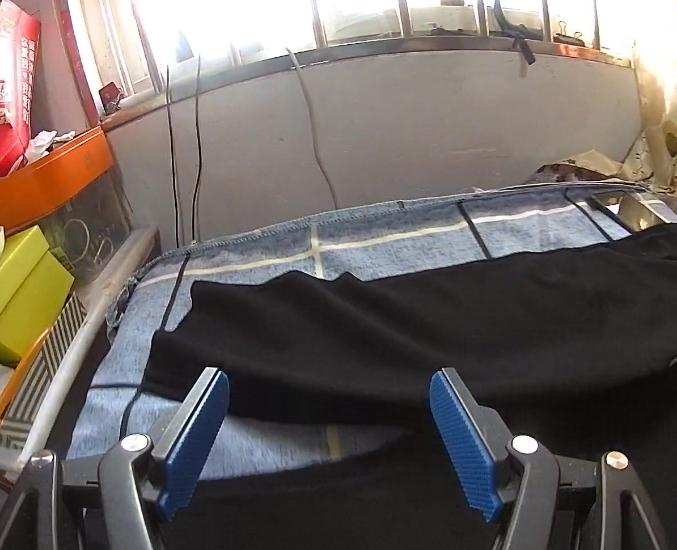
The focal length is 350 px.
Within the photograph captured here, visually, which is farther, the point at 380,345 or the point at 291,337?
the point at 291,337

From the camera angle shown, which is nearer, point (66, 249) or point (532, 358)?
point (532, 358)

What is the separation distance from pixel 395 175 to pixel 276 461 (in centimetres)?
50.4

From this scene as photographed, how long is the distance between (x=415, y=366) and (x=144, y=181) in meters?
0.566

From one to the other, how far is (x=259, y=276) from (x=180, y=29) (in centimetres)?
46.3

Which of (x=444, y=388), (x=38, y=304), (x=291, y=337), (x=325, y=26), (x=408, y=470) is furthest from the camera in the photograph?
(x=325, y=26)

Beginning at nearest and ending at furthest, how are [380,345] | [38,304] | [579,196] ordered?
[380,345] < [38,304] < [579,196]

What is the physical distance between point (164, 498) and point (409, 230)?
0.340m

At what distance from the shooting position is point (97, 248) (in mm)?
476

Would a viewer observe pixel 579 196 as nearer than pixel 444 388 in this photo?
No

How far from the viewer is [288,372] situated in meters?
0.218

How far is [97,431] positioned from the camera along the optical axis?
8.34 inches

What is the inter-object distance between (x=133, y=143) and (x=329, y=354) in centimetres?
52.4

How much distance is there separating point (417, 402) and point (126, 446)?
0.161 m

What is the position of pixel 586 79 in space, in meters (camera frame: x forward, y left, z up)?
(0.474, -0.489, 0.384)

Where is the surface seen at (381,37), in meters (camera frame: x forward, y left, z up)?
(0.469, -0.073, 0.385)

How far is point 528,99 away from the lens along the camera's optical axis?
507 millimetres

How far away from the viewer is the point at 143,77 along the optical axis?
475 mm

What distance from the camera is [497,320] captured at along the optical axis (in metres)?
0.257

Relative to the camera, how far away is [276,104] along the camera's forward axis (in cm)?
50.4

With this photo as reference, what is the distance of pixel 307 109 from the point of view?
1.685 feet

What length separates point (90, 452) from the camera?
19.7 centimetres

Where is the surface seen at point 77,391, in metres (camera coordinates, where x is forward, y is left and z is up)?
(0.319, 0.315, -0.140)
